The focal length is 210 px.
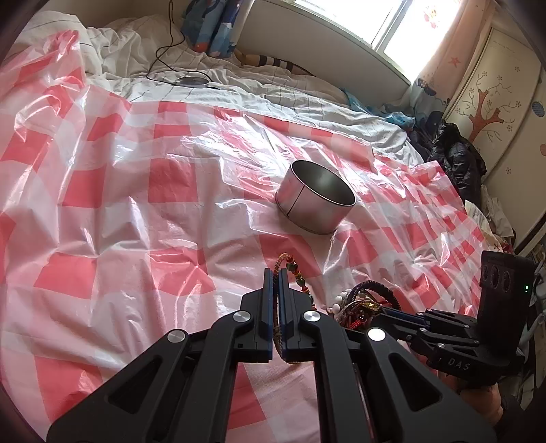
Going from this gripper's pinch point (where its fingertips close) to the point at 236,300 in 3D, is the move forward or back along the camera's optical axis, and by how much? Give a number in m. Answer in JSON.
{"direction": "forward", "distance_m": 0.029}

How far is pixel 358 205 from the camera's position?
12.05 inches

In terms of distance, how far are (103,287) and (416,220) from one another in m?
0.528

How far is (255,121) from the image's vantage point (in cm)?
40.6

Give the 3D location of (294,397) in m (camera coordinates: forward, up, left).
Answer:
(0.109, -0.124, -0.017)

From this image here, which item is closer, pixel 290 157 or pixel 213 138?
pixel 213 138

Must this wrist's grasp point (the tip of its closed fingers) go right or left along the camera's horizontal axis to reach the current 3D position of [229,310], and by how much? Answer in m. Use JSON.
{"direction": "left", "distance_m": 0.031}

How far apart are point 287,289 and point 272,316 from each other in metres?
0.022

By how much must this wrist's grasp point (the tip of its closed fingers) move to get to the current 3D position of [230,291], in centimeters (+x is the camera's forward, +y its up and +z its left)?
(3.6, -2.3, 3.3)

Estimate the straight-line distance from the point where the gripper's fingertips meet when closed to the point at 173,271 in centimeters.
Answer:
8.6

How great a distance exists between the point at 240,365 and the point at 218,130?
0.328m

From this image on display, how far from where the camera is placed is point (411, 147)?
848 mm

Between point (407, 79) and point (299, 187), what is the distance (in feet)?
4.823

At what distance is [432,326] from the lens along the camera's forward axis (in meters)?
0.141

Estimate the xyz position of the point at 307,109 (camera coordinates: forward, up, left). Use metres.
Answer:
(0.665, 0.400, -0.131)

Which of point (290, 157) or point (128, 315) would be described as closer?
point (128, 315)

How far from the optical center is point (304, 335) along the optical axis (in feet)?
0.231

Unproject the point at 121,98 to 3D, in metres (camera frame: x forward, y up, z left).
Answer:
(0.253, 0.219, 0.264)

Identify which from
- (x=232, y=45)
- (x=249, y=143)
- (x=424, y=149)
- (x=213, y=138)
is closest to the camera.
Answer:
(x=213, y=138)

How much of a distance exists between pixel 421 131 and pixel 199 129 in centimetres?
133.6

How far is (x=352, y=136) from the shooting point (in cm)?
64.5

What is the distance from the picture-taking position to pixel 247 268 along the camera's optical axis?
0.193m

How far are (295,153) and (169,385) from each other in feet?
1.287

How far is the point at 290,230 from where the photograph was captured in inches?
9.47

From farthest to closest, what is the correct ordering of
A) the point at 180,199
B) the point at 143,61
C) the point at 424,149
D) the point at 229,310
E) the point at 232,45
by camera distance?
the point at 424,149
the point at 232,45
the point at 143,61
the point at 180,199
the point at 229,310

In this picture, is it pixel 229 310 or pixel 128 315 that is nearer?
pixel 128 315

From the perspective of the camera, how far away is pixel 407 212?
38.4 cm
